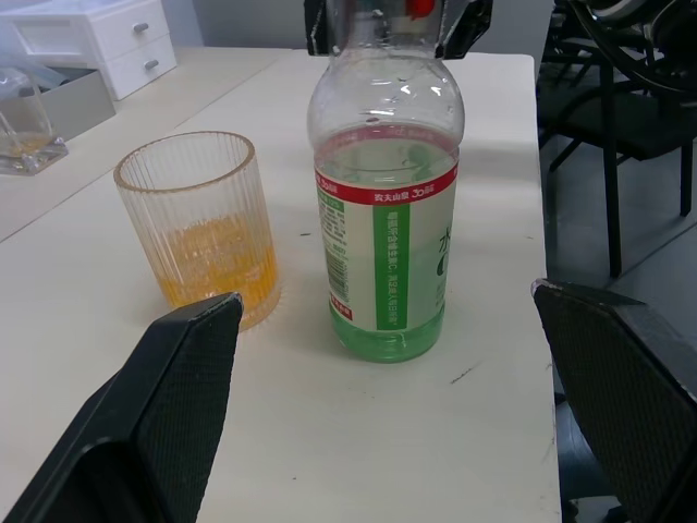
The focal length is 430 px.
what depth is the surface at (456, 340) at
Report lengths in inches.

approximately 9.0 inches

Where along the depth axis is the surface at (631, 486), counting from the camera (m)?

approximately 0.068 meters

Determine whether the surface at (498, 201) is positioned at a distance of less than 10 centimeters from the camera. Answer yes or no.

no

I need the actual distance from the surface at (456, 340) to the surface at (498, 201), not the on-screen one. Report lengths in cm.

approximately 15.1 centimeters

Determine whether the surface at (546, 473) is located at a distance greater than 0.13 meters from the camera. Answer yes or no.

yes

